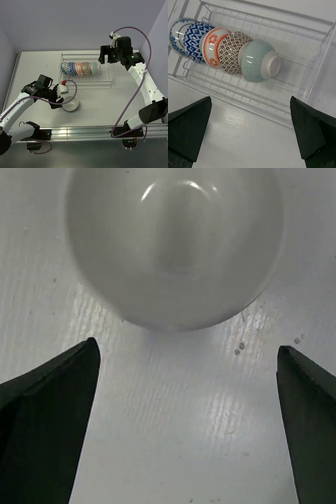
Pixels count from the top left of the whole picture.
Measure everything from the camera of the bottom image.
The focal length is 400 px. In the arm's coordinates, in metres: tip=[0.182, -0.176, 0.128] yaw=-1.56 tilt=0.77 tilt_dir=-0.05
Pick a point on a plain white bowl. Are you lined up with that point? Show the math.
Plain white bowl: at (174, 212)
Spot straight below the gripper: (185, 326)
Error right in the image ≈ -0.007 m
Error up in the image ≈ 0.067 m
Image right, in the arm's axes = (cos(yaw), sin(yaw)) = (cos(-1.56), sin(-1.56)) = (0.011, -1.000)
Image up, in the arm's axes = (-sin(yaw), cos(yaw)) = (1.000, 0.011)
Move = error right × image right + error up × image up = -0.007 × (0.011, -1.000) + 0.067 × (1.000, 0.011) = (0.067, 0.008) m
New position = tip + move = (0.182, -0.176) + (0.067, 0.008) = (0.249, -0.168) m
Length of the move = √(0.067² + 0.008²) = 0.067 m
Lined up (within 0.02 m)? 0.067 ≥ 0.02, so no
